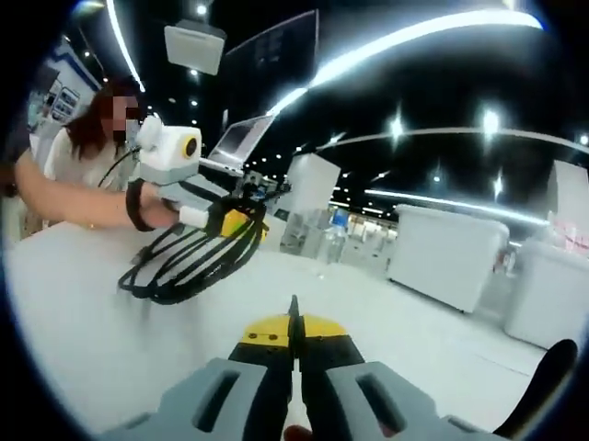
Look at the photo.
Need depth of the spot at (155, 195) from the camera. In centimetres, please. 17.5 cm or so.
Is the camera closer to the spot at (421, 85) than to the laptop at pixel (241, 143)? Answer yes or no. No
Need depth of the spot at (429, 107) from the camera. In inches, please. Close to 79.5 in.
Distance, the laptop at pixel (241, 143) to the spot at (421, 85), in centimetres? The distance is about 259.6 cm.
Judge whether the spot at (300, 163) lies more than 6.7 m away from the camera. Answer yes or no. No
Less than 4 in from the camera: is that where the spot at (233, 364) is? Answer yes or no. Yes
